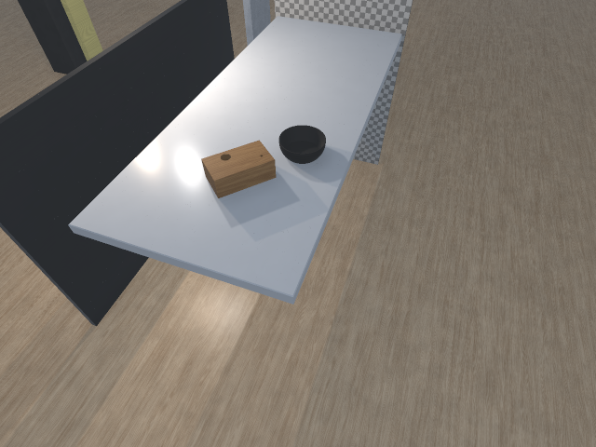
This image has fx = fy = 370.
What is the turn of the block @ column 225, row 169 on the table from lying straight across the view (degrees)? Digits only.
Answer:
29
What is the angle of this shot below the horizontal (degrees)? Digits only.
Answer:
49
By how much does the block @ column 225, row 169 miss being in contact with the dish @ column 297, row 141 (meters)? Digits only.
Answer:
0.042
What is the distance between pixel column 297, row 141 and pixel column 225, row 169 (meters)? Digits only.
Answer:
0.235
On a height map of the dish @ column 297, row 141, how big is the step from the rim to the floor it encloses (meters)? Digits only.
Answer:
0.039
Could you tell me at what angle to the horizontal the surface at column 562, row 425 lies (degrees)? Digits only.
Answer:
0
